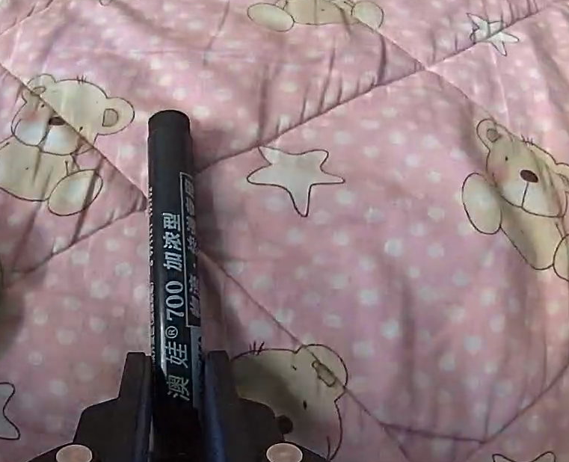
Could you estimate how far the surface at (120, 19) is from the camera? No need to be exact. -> It's about 172 mm away.
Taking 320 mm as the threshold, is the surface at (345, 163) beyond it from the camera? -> No
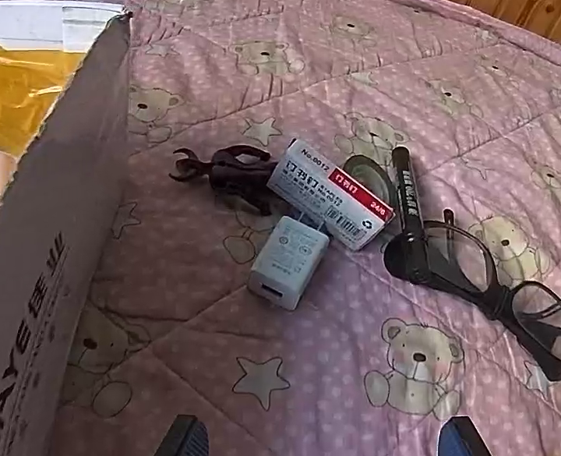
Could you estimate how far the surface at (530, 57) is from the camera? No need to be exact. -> It's about 562 mm away.
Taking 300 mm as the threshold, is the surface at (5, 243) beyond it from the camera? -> No
